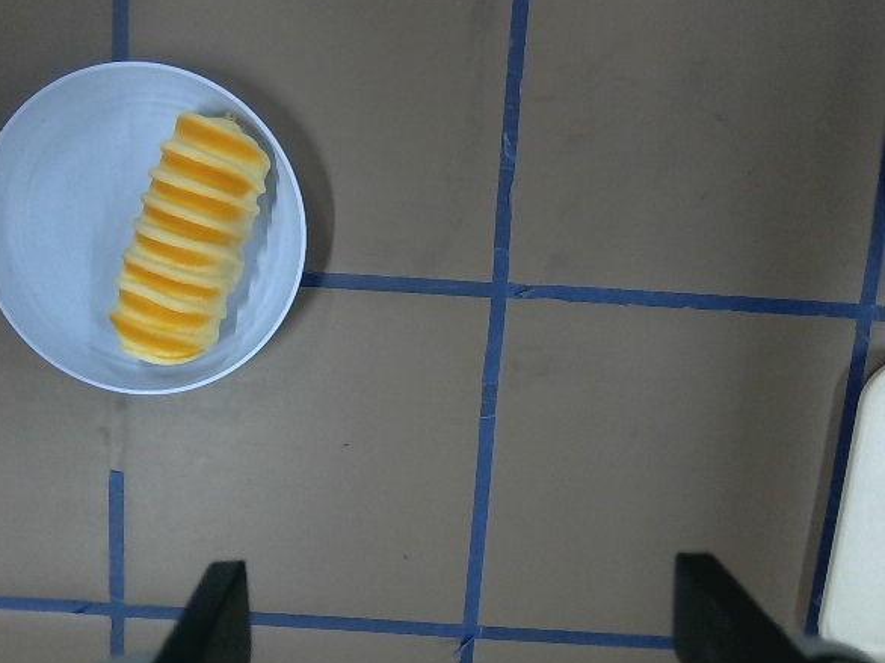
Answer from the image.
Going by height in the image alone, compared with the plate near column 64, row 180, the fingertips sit lower.
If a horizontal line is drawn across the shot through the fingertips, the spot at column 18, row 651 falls below it.
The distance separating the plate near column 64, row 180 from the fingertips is 39.1 centimetres.
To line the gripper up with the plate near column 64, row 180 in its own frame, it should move 22.8 centimetres left and 11.4 centimetres up.
